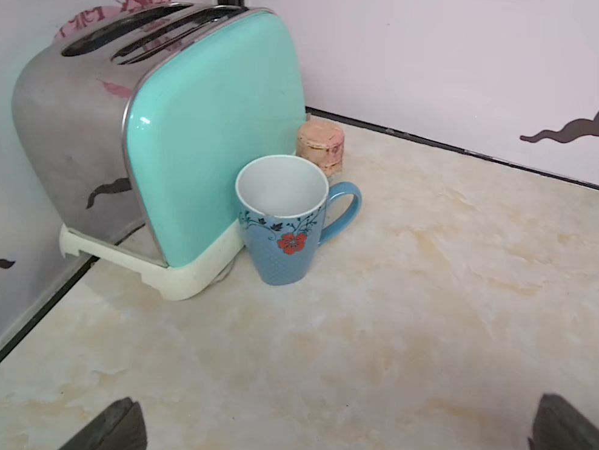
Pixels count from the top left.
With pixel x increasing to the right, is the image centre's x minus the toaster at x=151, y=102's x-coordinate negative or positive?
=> positive
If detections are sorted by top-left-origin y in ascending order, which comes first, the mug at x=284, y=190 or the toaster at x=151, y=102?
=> the toaster
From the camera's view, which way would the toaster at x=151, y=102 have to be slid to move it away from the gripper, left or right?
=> left
